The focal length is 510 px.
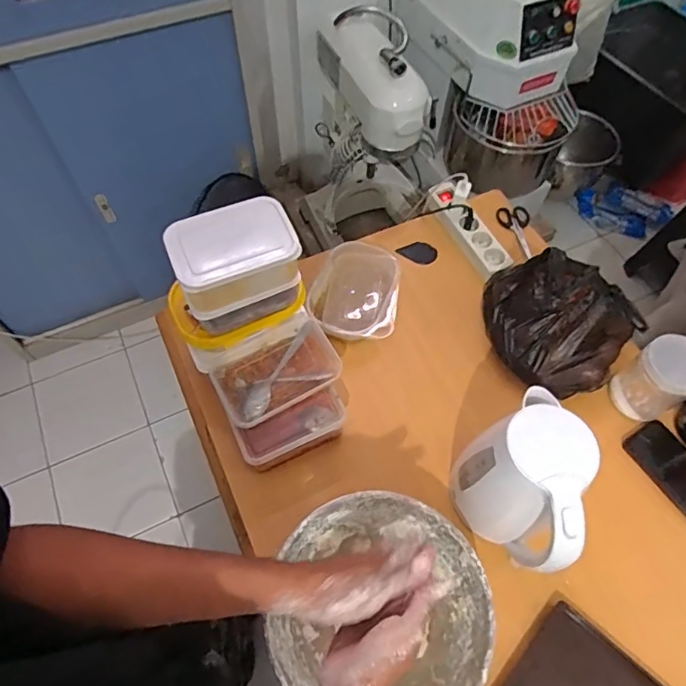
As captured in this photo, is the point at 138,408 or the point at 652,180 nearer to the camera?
the point at 138,408

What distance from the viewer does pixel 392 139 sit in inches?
51.49

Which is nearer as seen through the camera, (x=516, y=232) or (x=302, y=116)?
(x=516, y=232)

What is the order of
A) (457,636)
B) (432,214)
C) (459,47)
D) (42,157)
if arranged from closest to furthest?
(457,636) < (432,214) < (42,157) < (459,47)

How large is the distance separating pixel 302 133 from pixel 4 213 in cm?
95.6

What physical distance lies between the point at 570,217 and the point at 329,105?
100.9 centimetres

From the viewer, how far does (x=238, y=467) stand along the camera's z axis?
75.2cm

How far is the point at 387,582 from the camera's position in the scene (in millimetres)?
444

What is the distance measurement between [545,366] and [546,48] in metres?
1.034

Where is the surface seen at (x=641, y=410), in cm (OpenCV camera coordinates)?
(47.5, 10.7, 80.6)

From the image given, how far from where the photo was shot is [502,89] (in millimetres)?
1427

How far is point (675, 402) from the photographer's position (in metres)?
0.785

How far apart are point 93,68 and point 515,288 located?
98.8cm

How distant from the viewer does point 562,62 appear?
1421 mm

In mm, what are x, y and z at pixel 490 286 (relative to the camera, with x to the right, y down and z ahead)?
(264, -101, 911)

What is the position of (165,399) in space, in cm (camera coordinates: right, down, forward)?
(-56.2, 18.0, 161.0)

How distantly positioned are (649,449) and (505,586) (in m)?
0.326

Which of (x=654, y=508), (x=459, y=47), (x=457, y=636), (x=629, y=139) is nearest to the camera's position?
(x=457, y=636)

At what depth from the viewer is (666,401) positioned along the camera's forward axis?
0.796 m

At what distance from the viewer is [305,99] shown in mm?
1671

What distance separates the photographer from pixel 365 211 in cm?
182.0

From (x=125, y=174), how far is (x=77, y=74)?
13.56 inches
